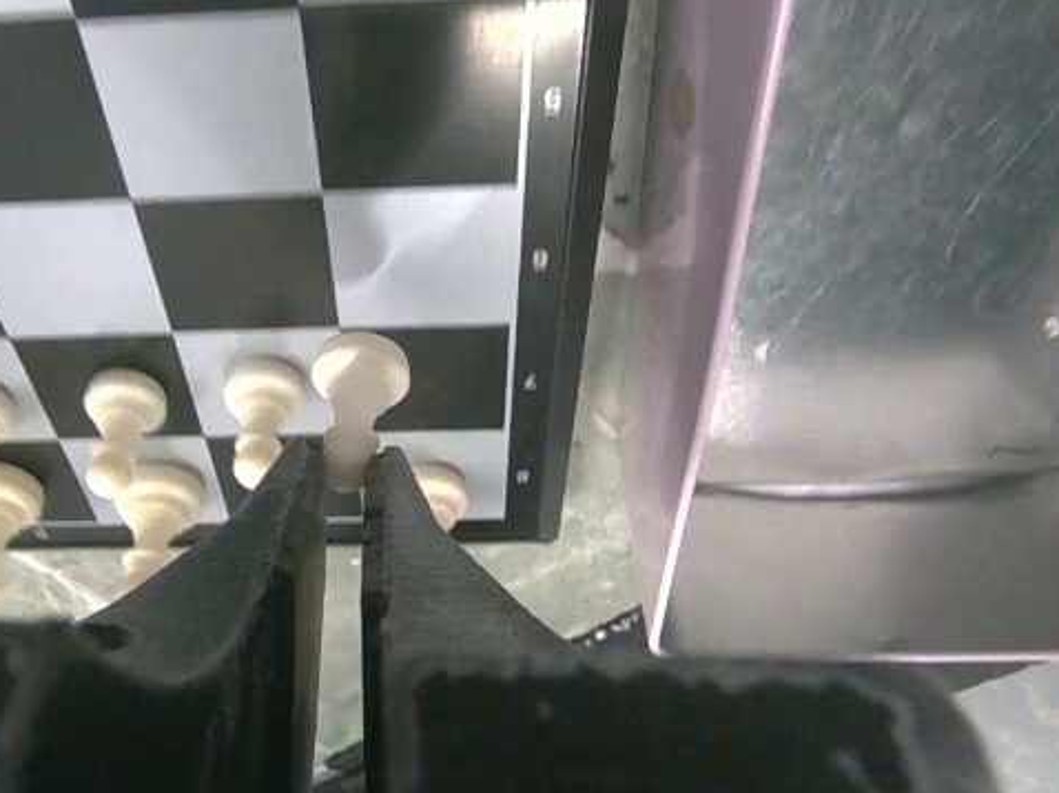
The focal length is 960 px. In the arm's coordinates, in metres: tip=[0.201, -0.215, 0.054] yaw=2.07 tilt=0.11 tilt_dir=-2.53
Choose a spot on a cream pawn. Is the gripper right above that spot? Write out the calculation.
Cream pawn: pixel (360, 375)
Spot straight below the gripper: (362, 303)
Error right in the picture ≈ 0.001 m
Error up in the picture ≈ 0.006 m, ignoring height (the point only appears below the landing spot because of the viewpoint)
Picture right, in the arm's axes = (cos(yaw), sin(yaw)) = (cos(2.07), sin(2.07)) = (-0.479, 0.878)
Picture up, in the arm's axes = (-sin(yaw), cos(yaw)) = (-0.878, -0.479)
Move = error right × picture right + error up × picture up = 0.001 × (-0.479, 0.878) + 0.006 × (-0.878, -0.479) = (-0.006, -0.002) m
Target = tip + move = (0.201, -0.215) + (-0.006, -0.002) = (0.195, -0.217) m
Distance to move = √((-0.006)² + (-0.002)²) = 0.006 m
Lined up (within 0.02 m)? 0.006 < 0.02, so yes
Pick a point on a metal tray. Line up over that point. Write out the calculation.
Metal tray: pixel (896, 246)
Spot straight below the gripper: (362, 303)
Error right in the picture ≈ 0.100 m
Error up in the picture ≈ 0.004 m
Picture right, in the arm's axes = (cos(yaw), sin(yaw)) = (cos(2.07), sin(2.07)) = (-0.479, 0.878)
Picture up, in the arm's axes = (-sin(yaw), cos(yaw)) = (-0.878, -0.479)
Move = error right × picture right + error up × picture up = 0.100 × (-0.479, 0.878) + 0.004 × (-0.878, -0.479) = (-0.051, 0.086) m
Target = tip + move = (0.201, -0.215) + (-0.051, 0.086) = (0.150, -0.129) m
Distance to move = √((-0.051)² + 0.086²) = 0.100 m
Lined up before the move (within 0.02 m)? 0.100 ≥ 0.02, so no
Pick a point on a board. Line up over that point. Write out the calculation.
Board: pixel (574, 246)
Spot straight below the gripper: (362, 303)
Error right in the picture ≈ 0.037 m
Error up in the picture ≈ 0.014 m
Picture right, in the arm's axes = (cos(yaw), sin(yaw)) = (cos(2.07), sin(2.07)) = (-0.479, 0.878)
Picture up, in the arm's axes = (-sin(yaw), cos(yaw)) = (-0.878, -0.479)
Move = error right × picture right + error up × picture up = 0.037 × (-0.479, 0.878) + 0.014 × (-0.878, -0.479) = (-0.030, 0.026) m
Target = tip + move = (0.201, -0.215) + (-0.030, 0.026) = (0.171, -0.189) m
Distance to move = √((-0.030)² + 0.026²) = 0.040 m
Lined up before the move (within 0.02 m)? 0.040 ≥ 0.02, so no
